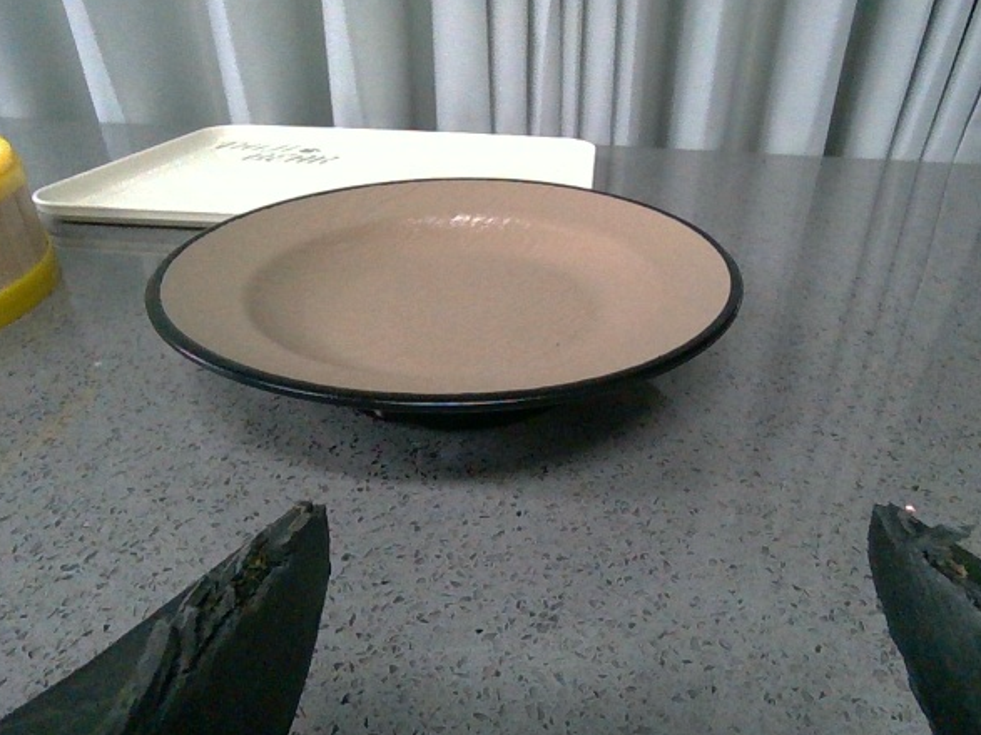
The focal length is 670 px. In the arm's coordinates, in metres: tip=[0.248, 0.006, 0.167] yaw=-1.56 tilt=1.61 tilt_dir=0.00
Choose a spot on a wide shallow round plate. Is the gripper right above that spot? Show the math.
Wide shallow round plate: at (432, 294)
Where the gripper would land: below the picture
Offset right in the picture: about -0.054 m
Offset up in the picture: about 0.212 m
Picture right, in the arm's axes = (cos(yaw), sin(yaw)) = (cos(-1.56), sin(-1.56)) = (0.011, -1.000)
Picture up, in the arm's axes = (-sin(yaw), cos(yaw)) = (1.000, 0.011)
Move = offset right * picture right + offset up * picture up = -0.054 * (0.011, -1.000) + 0.212 * (1.000, 0.011) = (0.211, 0.056) m
Target = tip + move = (0.248, 0.006) + (0.211, 0.056) = (0.459, 0.062) m
Length of the move = sqrt(0.211^2 + 0.056^2) = 0.218 m
Lined up (within 0.02 m)? 0.218 >= 0.02, so no
